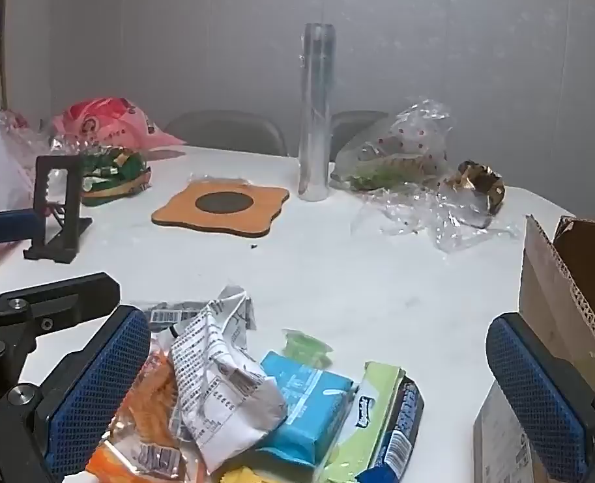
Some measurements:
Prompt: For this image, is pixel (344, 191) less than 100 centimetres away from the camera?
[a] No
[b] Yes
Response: b

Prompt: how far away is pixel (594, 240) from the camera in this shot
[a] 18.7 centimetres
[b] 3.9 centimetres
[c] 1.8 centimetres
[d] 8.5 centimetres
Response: a

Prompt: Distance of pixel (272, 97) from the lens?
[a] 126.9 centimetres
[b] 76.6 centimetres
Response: a

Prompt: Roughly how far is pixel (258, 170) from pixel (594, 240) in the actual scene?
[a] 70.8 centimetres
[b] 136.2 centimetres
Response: a

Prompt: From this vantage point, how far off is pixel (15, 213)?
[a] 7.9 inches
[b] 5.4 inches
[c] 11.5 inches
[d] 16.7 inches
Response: a

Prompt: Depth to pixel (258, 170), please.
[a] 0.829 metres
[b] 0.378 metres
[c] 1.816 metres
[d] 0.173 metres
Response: a

